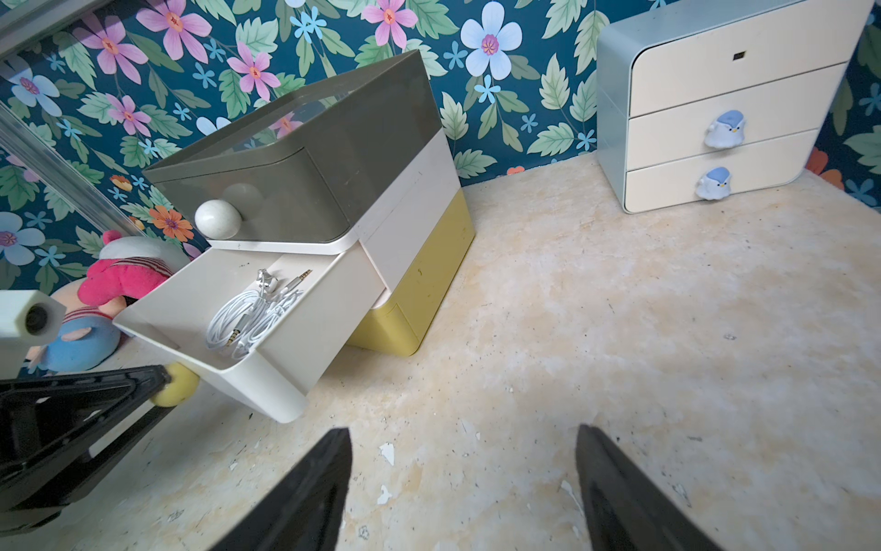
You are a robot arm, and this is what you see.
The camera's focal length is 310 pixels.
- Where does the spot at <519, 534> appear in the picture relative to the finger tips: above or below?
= below
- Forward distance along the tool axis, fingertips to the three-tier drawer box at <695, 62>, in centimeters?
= 26.1
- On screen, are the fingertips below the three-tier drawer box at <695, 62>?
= yes
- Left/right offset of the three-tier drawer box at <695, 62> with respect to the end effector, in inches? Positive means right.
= 8.3
